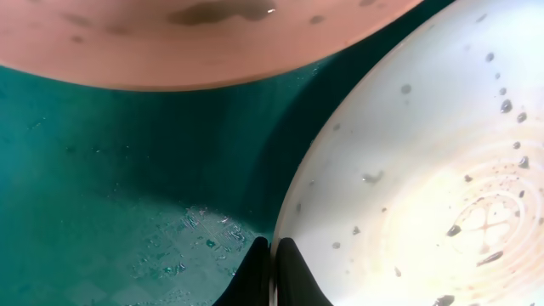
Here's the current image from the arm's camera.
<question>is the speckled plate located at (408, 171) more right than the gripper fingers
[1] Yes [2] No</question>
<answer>1</answer>
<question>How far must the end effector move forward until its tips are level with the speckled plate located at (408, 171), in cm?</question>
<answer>1.4 cm</answer>
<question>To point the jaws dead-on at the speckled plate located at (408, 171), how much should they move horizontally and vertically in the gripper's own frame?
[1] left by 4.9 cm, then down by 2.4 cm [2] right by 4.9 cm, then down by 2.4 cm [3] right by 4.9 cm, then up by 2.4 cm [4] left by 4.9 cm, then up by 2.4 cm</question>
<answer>3</answer>
